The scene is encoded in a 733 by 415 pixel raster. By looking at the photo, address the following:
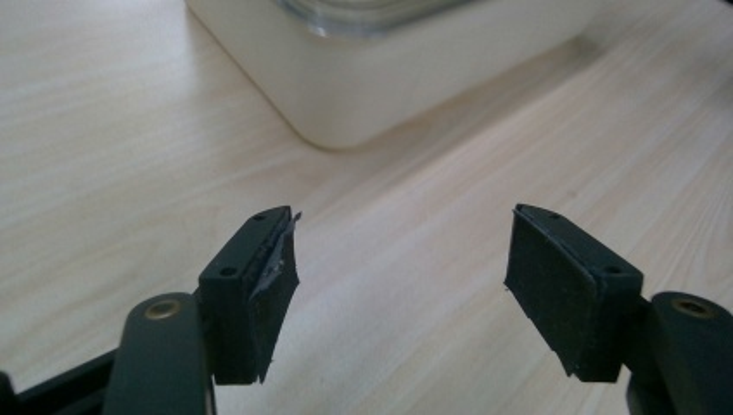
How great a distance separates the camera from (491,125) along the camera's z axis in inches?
9.54

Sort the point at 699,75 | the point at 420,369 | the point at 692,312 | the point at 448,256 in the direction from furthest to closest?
the point at 699,75, the point at 448,256, the point at 420,369, the point at 692,312

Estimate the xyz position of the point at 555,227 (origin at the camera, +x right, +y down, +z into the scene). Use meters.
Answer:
(0.044, 0.005, 0.086)

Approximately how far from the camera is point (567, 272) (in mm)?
76

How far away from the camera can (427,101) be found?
0.218m

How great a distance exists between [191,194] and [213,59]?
0.336ft

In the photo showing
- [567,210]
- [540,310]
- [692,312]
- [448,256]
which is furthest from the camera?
[567,210]

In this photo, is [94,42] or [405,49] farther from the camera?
[94,42]

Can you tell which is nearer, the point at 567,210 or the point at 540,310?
the point at 540,310

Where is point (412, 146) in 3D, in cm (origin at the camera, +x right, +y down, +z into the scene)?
(2.7, -3.6, 22.2)

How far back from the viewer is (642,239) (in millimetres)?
212

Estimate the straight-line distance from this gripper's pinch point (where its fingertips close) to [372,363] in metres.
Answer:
0.072

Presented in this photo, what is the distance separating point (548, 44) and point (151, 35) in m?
0.275

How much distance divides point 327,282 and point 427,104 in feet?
0.397

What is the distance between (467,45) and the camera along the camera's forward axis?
0.644ft

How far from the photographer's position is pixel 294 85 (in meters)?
0.179

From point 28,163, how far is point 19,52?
8.5cm

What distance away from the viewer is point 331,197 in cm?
19.4

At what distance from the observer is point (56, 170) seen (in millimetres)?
179

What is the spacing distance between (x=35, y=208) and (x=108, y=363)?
0.502 ft

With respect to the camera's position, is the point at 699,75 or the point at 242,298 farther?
the point at 699,75

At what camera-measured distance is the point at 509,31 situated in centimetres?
21.5

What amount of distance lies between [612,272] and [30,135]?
251 mm

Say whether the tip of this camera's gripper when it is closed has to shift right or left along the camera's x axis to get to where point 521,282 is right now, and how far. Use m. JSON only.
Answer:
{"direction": "right", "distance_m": 0.030}

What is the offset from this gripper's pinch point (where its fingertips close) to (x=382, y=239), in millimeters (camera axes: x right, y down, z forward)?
(-2, 8, 73)

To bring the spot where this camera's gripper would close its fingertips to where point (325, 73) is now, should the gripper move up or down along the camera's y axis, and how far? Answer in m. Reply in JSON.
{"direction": "up", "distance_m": 0.065}

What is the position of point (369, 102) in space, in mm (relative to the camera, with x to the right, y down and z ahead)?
(1, -51, 181)
